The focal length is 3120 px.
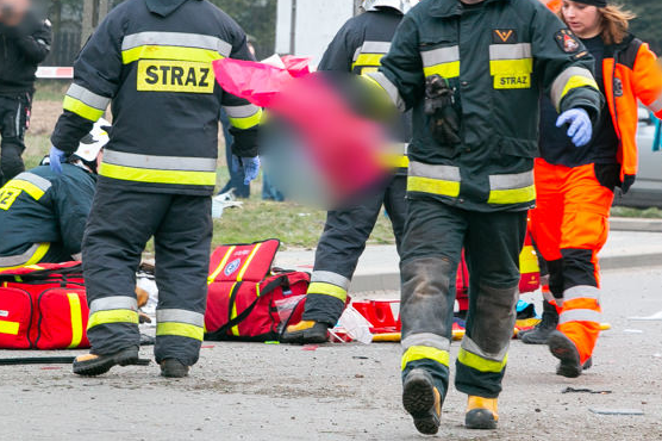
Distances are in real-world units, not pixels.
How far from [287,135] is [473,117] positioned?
1.60 metres

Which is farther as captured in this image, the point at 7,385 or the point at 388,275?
the point at 388,275

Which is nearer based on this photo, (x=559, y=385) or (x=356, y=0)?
(x=559, y=385)

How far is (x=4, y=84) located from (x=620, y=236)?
26.4 feet

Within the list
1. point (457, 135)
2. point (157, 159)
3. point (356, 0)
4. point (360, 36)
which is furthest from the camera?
point (356, 0)

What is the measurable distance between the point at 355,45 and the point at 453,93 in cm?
517

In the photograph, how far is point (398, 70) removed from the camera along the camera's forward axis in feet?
37.4

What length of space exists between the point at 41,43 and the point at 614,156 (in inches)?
486

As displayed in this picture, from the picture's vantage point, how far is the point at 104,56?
13.7 m

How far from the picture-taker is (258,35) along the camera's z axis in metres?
75.5

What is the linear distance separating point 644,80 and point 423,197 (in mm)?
3424

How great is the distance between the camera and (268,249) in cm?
1699

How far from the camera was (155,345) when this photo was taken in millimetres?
13740

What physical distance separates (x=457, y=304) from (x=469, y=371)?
5643mm

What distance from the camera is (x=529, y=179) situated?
1145 cm

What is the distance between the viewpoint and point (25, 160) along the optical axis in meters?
38.7

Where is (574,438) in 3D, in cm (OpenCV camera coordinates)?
(88, 79, 1128)

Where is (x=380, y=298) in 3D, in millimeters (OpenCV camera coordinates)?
(343, 541, 21634)

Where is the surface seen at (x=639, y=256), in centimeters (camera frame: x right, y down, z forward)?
(271, 32, 2732)

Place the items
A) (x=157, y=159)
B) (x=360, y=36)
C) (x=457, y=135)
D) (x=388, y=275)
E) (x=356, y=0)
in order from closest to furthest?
1. (x=457, y=135)
2. (x=157, y=159)
3. (x=360, y=36)
4. (x=388, y=275)
5. (x=356, y=0)

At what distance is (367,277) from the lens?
72.4 ft

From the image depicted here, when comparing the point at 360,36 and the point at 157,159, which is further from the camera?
the point at 360,36

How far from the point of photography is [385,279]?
22.4m
